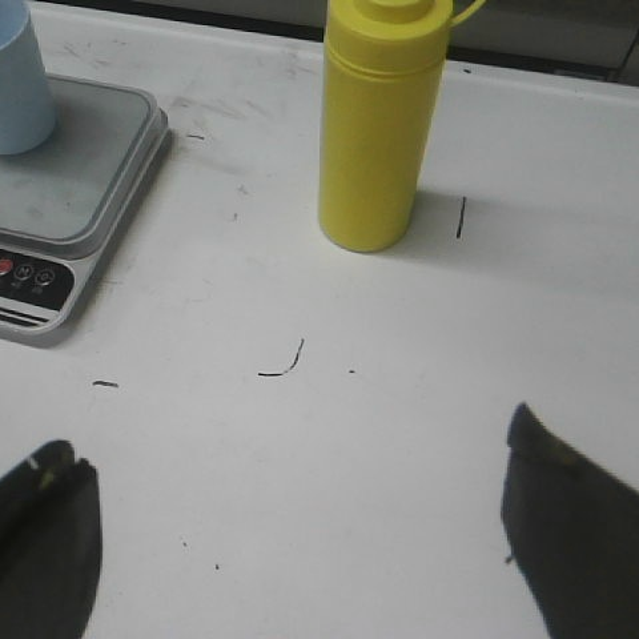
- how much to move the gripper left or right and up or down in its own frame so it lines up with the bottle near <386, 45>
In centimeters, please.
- right: 4.4 centimeters, up: 7.6 centimeters
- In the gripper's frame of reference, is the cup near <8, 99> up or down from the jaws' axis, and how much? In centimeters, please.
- up: 4.7 centimeters
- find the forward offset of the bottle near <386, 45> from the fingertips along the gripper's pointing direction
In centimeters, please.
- roughly 23.5 centimeters
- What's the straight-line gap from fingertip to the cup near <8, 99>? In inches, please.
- roughly 14.4 inches
